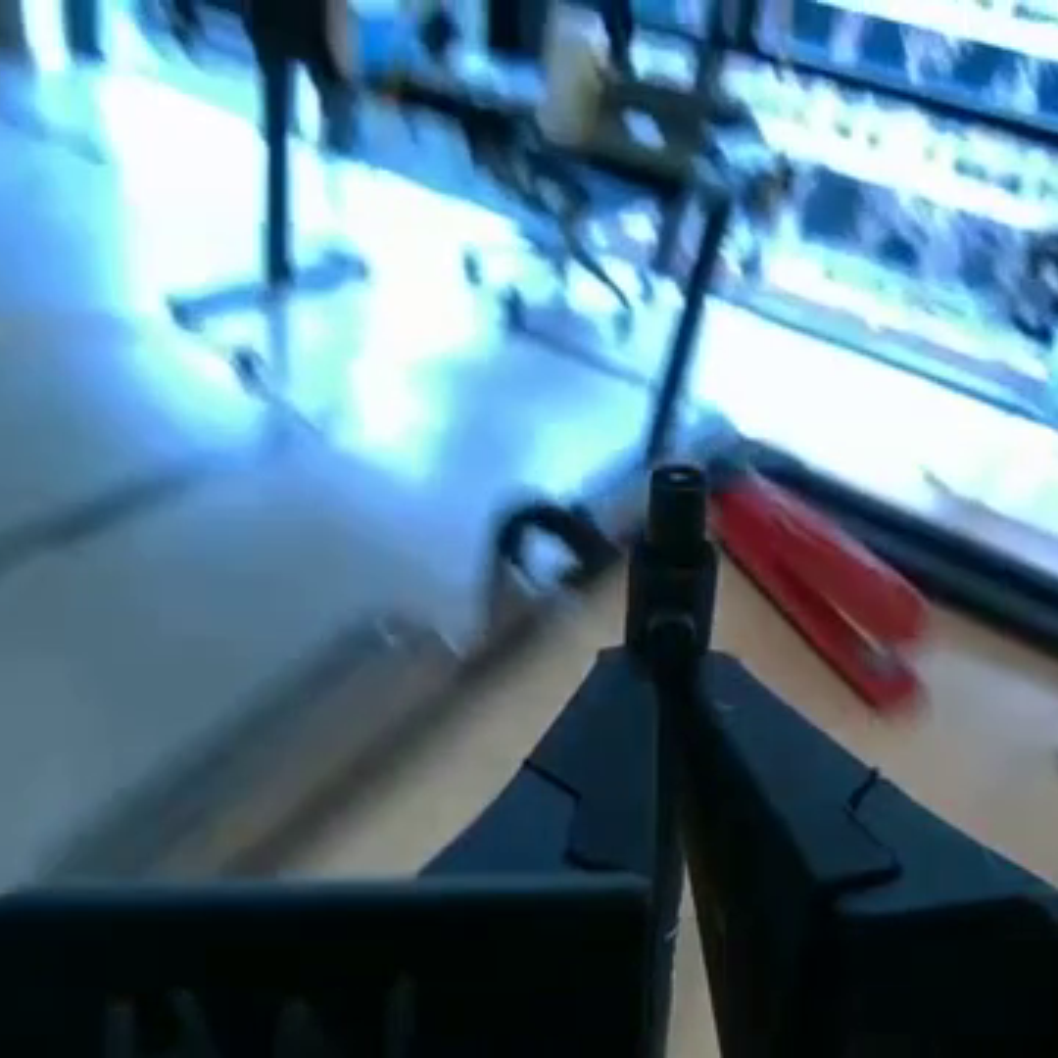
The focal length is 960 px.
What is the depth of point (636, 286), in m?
3.364
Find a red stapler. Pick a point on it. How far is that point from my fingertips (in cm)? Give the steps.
Where the fingertips would meet: at (678, 705), depth ≈ 11.0 cm
Red stapler: at (853, 606), depth ≈ 55.8 cm
Ahead = object depth − fingertip depth = 55.8 − 11.0 = 44.8 cm
Right of the fingertips ≈ 14.4 cm
Down from the fingertips ≈ 2.1 cm
Total distance = √(ahead² + right² + down²) = √(44.8² + 14.4² + 2.1²) = 47.1 cm
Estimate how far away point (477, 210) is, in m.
3.843
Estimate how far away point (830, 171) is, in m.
2.932
